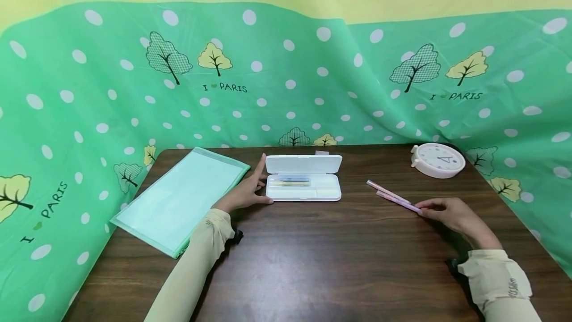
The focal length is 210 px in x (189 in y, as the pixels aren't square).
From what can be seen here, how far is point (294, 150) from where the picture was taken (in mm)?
721

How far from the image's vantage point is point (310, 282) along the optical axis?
429 mm

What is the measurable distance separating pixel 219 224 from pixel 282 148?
37.9cm

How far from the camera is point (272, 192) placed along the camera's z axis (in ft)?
1.870

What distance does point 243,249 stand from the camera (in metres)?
0.485

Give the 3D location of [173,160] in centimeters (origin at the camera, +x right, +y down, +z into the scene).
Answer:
(-34.5, -0.3, 68.5)

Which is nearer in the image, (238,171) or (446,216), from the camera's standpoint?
(446,216)

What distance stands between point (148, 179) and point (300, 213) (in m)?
0.479

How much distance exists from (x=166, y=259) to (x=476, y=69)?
2.787 feet

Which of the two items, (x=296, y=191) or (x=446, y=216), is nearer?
(x=446, y=216)

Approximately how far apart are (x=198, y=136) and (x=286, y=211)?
40.3cm

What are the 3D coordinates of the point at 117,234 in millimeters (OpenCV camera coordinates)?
(-407, 204, 527)

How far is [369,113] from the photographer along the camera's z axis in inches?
22.61

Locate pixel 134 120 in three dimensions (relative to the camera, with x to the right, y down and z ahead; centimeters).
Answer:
(-40.6, -13.0, 58.8)

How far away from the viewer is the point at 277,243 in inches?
19.28

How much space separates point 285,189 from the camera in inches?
22.79

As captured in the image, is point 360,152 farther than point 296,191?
Yes

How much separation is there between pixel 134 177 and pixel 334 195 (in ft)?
1.969

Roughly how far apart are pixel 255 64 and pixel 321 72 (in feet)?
0.507

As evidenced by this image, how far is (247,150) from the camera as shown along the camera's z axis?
0.733m

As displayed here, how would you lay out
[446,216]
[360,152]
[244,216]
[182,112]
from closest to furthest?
[446,216] → [244,216] → [182,112] → [360,152]

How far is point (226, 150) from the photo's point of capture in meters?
0.739

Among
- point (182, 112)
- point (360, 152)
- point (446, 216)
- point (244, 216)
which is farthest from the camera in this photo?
point (360, 152)
